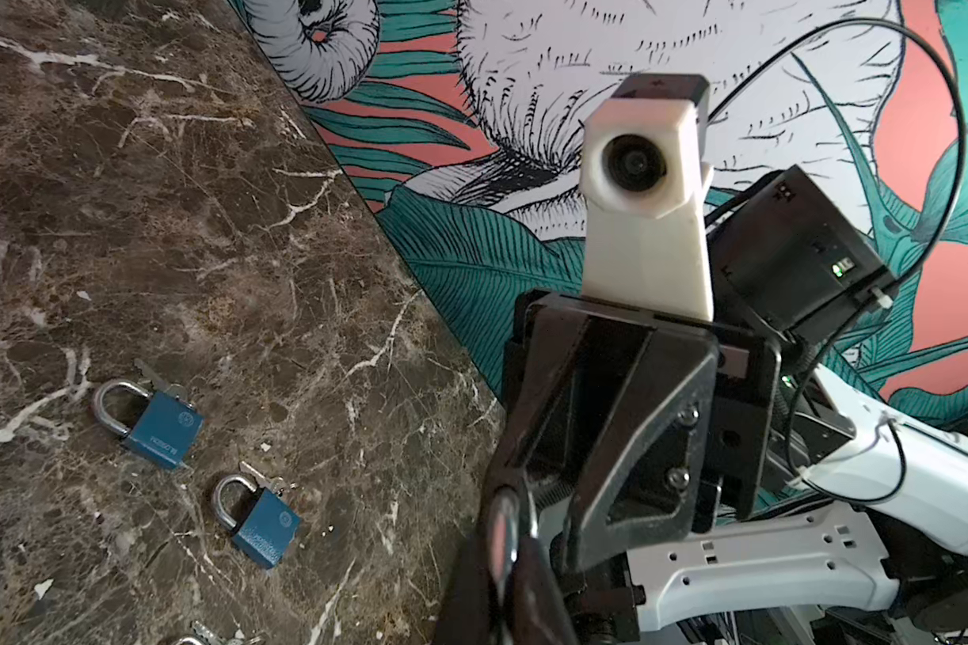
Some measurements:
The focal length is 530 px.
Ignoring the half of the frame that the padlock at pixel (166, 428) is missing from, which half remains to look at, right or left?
left
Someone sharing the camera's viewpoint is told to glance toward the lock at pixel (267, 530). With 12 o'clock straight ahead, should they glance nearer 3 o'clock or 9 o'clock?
9 o'clock
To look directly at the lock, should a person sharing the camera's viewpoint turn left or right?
left
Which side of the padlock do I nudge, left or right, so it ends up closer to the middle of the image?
left
